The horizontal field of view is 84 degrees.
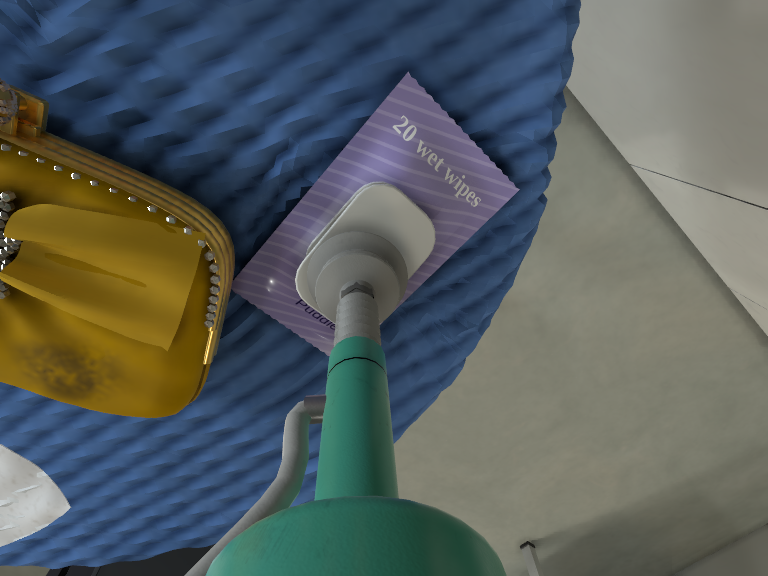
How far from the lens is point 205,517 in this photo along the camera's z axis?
314mm

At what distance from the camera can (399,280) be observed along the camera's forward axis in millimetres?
189

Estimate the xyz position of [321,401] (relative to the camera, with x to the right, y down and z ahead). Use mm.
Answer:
(-17, 30, 114)

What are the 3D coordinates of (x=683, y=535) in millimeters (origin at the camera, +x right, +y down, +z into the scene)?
(978, 808, 1389)

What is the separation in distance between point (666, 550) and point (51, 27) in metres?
1.921

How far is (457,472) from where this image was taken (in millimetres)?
1201

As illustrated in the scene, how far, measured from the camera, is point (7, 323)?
0.188m

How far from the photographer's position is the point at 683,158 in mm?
606

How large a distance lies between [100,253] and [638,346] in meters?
1.148

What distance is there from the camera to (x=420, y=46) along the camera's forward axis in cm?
18.6

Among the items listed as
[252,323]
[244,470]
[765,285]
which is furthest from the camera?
[765,285]

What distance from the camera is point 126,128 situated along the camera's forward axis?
0.196m

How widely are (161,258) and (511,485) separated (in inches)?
51.12

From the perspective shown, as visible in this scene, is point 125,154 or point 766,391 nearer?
point 125,154

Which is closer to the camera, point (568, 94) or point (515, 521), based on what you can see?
point (568, 94)

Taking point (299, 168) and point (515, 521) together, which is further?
point (515, 521)

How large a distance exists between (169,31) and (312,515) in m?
0.201

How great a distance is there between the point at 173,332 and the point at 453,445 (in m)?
1.082

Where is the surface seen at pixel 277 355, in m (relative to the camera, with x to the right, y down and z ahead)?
(-0.063, 0.040, 0.254)

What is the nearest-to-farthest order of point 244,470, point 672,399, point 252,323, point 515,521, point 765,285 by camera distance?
1. point 252,323
2. point 244,470
3. point 765,285
4. point 672,399
5. point 515,521

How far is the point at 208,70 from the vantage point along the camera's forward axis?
186mm

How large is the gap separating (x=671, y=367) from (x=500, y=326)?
47.4 cm

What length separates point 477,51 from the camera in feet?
0.615
